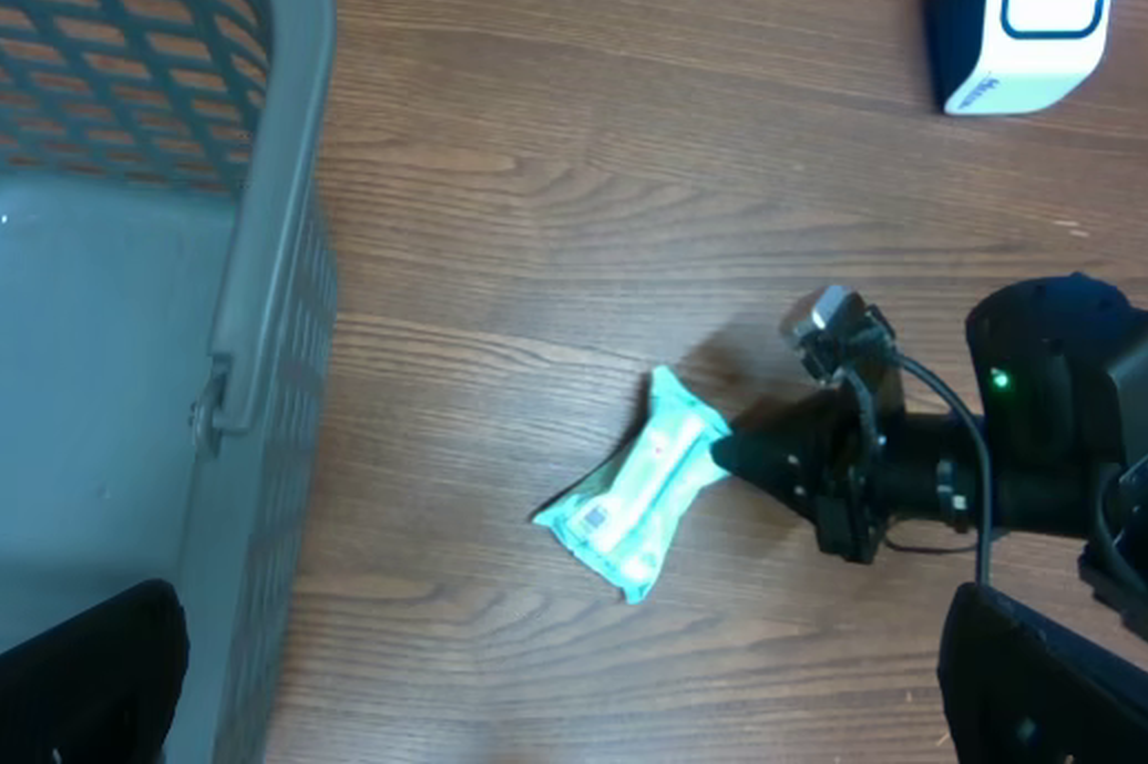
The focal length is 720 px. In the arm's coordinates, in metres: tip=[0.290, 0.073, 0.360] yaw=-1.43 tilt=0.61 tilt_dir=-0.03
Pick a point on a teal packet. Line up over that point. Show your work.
Teal packet: pixel (610, 519)
Going straight down, the gripper lands at: (483, 503)
Offset right in the picture ≈ 0.078 m
Offset up in the picture ≈ -0.008 m
Picture right, in the arm's axes = (cos(yaw), sin(yaw)) = (cos(-1.43), sin(-1.43)) = (0.140, -0.990)
Picture up, in the arm's axes = (-sin(yaw), cos(yaw)) = (0.990, 0.140)
Move = offset right × picture right + offset up × picture up = 0.078 × (0.140, -0.990) + (-0.008) × (0.990, 0.140) = (0.003, -0.078) m
New position = tip + move = (0.290, 0.073) + (0.003, -0.078) = (0.293, -0.005) m
Distance to move = √(0.003² + (-0.078)²) = 0.078 m
Already lined up (within 0.02 m)? 0.078 ≥ 0.02, so no
